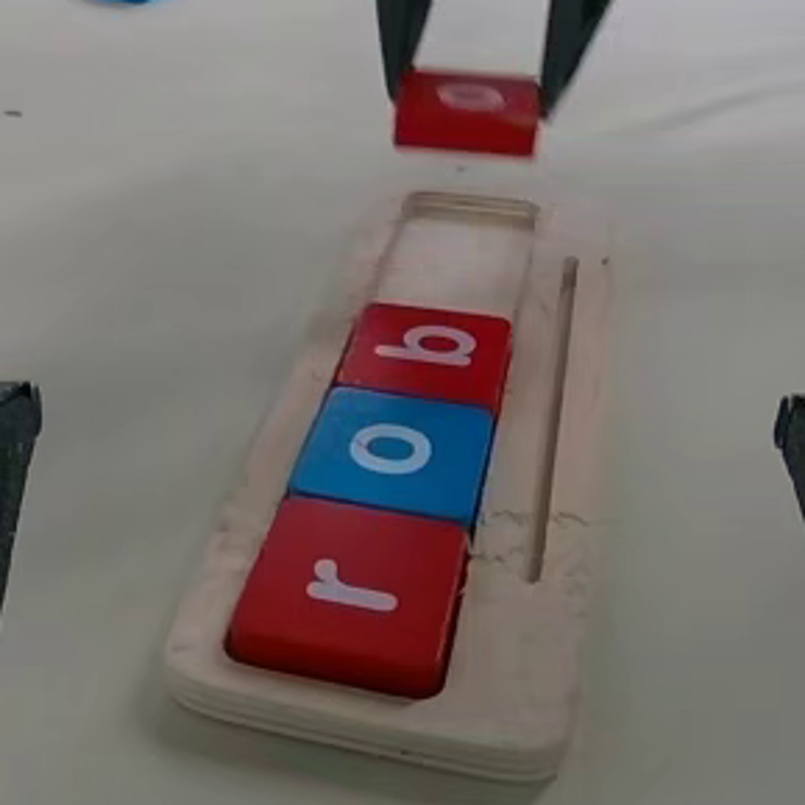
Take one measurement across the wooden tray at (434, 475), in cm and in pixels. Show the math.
Actual size ≈ 6.9 cm
Edges: (258, 438), (591, 508)
Size in pixels = √((591 − 258)² + (508 − 438)²) = 340 px
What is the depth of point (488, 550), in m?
0.200
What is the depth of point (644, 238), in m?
0.323
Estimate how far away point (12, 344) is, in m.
0.274
